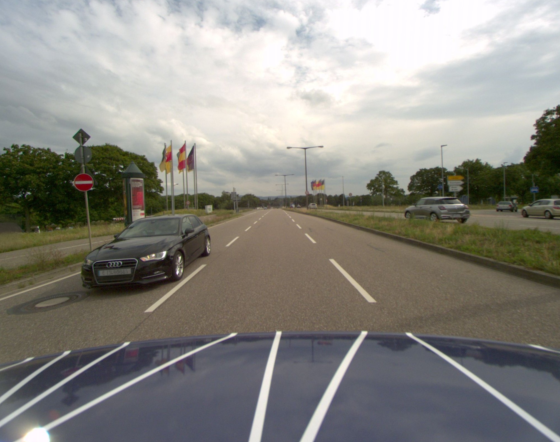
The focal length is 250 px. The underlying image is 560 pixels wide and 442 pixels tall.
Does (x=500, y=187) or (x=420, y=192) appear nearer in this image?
(x=500, y=187)

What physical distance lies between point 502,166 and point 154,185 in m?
67.6

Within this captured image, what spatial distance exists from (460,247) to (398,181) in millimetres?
68990

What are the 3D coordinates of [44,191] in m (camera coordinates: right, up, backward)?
(-31.55, 3.94, -33.49)

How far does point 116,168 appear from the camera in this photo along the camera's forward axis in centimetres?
4260

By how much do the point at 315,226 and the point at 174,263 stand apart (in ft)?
47.4

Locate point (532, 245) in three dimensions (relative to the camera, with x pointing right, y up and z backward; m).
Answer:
(6.77, -0.65, -6.87)

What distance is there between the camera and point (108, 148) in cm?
3709

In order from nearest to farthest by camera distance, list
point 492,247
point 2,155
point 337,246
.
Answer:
point 492,247, point 337,246, point 2,155

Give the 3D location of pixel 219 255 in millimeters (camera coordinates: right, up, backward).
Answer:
(-2088, -1180, -8768)

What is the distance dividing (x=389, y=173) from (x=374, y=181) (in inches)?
186

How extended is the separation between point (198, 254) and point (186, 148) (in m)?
65.4

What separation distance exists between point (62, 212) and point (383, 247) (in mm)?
50053

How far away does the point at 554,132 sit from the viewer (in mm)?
29065

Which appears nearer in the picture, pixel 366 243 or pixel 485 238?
pixel 485 238

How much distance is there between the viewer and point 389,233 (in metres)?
11.2

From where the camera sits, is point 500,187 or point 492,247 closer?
point 492,247

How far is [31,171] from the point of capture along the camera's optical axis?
32.3 m

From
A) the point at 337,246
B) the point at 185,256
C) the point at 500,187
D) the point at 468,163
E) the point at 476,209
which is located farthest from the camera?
the point at 468,163

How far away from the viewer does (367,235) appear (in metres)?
12.7

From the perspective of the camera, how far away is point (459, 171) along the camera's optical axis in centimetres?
6550

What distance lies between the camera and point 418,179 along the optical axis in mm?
70092

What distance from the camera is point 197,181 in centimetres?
7024
